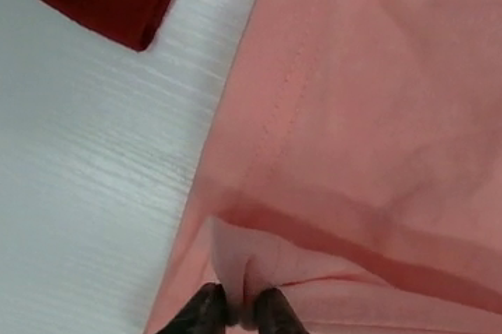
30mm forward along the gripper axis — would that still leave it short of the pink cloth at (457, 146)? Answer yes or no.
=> yes
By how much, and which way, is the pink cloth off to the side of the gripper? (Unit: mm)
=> 68mm to the right
